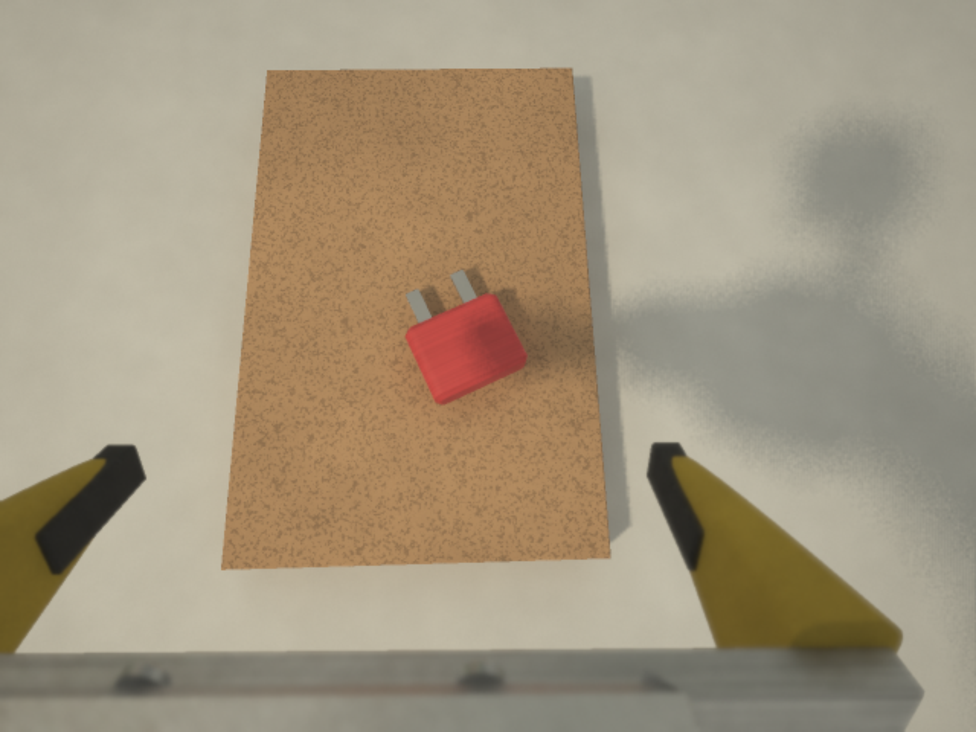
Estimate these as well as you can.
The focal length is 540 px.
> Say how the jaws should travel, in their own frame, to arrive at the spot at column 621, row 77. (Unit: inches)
Looks like 3.9 inches right, 3.1 inches up and 10.5 inches forward.
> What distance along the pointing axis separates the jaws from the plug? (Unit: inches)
The plug is 4.8 inches ahead.
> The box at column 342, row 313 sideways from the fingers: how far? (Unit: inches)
Just about 1.9 inches left.
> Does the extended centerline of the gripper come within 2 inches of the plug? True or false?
true
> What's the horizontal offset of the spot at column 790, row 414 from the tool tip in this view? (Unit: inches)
6.7 inches right, more or less.
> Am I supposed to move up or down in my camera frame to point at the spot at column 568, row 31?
Up in the wrist-cam view.
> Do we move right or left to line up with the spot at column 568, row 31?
Right for the spot at column 568, row 31.
